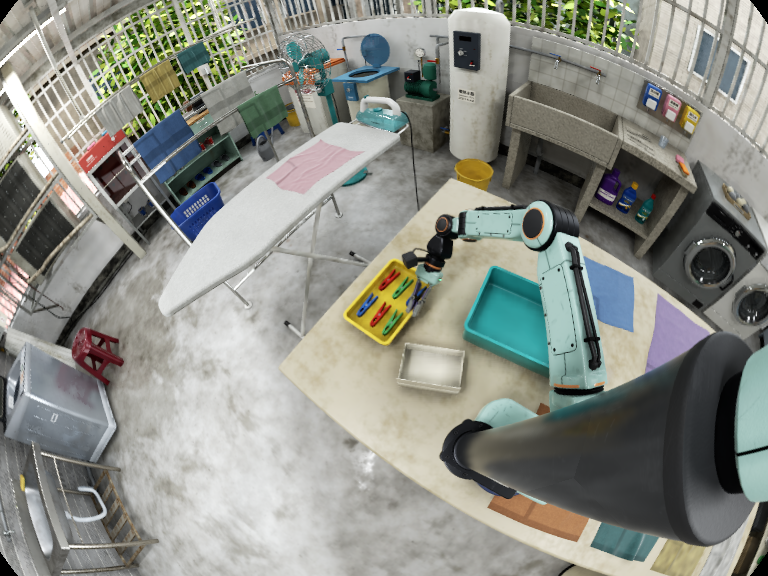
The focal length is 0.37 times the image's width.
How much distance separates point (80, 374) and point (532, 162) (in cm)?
442.3

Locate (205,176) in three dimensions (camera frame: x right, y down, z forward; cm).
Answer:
(-215.0, -134.3, 272.5)

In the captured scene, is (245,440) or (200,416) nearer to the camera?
(245,440)

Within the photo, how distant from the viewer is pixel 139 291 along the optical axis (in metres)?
2.034

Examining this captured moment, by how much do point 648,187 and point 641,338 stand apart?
6.498ft

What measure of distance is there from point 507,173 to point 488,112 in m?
0.502

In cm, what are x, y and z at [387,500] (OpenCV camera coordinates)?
(1.7, 101.3, 107.4)

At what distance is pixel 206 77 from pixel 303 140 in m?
1.523

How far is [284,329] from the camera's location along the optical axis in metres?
1.633

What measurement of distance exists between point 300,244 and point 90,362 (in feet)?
8.716

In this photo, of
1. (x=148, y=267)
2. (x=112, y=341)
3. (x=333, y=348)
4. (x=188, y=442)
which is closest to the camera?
(x=333, y=348)

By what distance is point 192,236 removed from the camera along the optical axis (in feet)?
7.152

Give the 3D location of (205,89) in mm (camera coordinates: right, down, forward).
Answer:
(-3817, -4245, 4079)

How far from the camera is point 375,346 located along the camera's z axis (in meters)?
0.648

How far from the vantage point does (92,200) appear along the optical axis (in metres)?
1.530

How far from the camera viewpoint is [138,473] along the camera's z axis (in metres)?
1.139

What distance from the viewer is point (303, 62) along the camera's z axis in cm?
130.6

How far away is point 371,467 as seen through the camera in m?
1.172

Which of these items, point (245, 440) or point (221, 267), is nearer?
point (221, 267)

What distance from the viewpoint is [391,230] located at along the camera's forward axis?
6.366 ft

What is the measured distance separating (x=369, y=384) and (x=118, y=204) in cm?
314.3

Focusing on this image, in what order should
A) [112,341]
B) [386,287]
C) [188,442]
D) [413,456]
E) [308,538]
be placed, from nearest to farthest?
[413,456] → [386,287] → [308,538] → [188,442] → [112,341]
